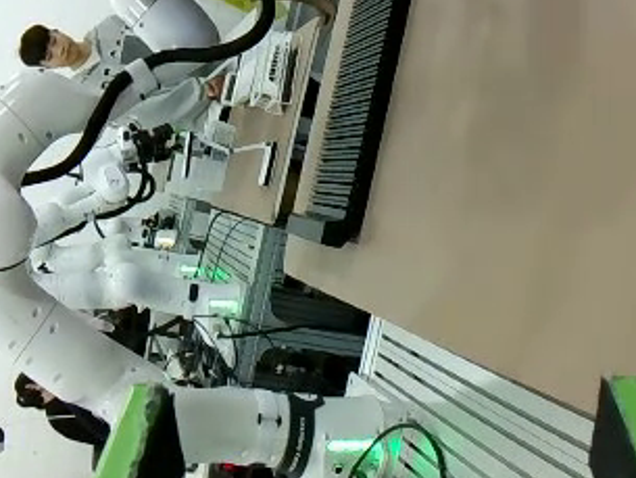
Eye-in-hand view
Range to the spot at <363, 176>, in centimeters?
Looks like 94.2 centimeters.
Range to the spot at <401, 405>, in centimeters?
Looks like 105.8 centimeters.
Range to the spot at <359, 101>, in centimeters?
Looks like 98.0 centimeters.
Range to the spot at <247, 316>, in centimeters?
Looks like 217.1 centimeters.
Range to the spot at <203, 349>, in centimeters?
Looks like 238.4 centimeters.
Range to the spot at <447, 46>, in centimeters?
Looks like 81.1 centimeters.
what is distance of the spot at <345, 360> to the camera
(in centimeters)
It's roughly 247.4 centimeters from the lens.
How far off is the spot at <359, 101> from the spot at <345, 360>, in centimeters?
About 160.4 centimeters.
